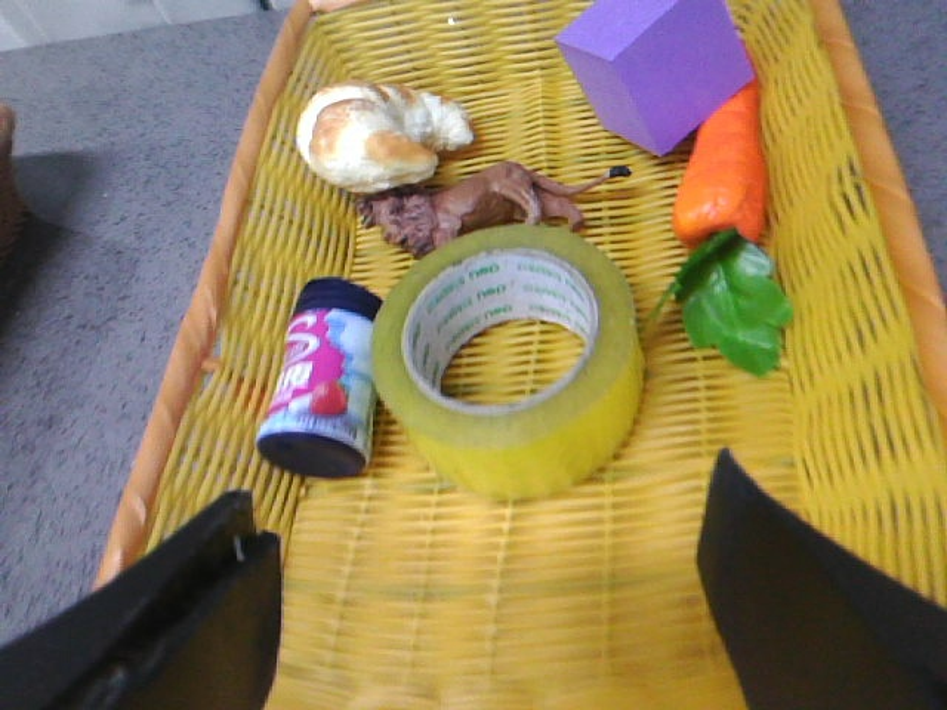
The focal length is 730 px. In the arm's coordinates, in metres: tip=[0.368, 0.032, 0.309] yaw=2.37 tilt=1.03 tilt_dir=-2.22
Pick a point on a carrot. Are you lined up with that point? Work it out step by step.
Carrot: pixel (721, 193)
Where the gripper would land if lowered straight down: below the image
Offset right in the image: about 0.083 m
Offset up in the image: about 0.203 m
Image right, in the arm's axes = (cos(yaw), sin(yaw)) = (cos(2.37), sin(2.37)) = (-0.717, 0.697)
Image up, in the arm's axes = (-sin(yaw), cos(yaw)) = (-0.697, -0.717)
Move = offset right * image right + offset up * image up = 0.083 * (-0.717, 0.697) + 0.203 * (-0.697, -0.717) = (-0.201, -0.088) m
New position = tip + move = (0.368, 0.032) + (-0.201, -0.088) = (0.167, -0.056) m
Length of the move = sqrt((-0.201)^2 + (-0.088)^2) = 0.219 m
Lined up (within 0.02 m)? 0.219 >= 0.02, so no
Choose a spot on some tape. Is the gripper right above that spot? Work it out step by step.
Tape: pixel (530, 447)
Where the gripper would land if lowered straight down: below the image
Offset right in the image: about -0.009 m
Offset up in the image: about 0.086 m
Image right, in the arm's axes = (cos(yaw), sin(yaw)) = (cos(2.37), sin(2.37)) = (-0.717, 0.697)
Image up, in the arm's axes = (-sin(yaw), cos(yaw)) = (-0.697, -0.717)
Move = offset right * image right + offset up * image up = -0.009 * (-0.717, 0.697) + 0.086 * (-0.697, -0.717) = (-0.053, -0.068) m
New position = tip + move = (0.368, 0.032) + (-0.053, -0.068) = (0.315, -0.036) m
Length of the move = sqrt((-0.053)^2 + (-0.068)^2) = 0.086 m
Lined up (within 0.02 m)? 0.086 >= 0.02, so no
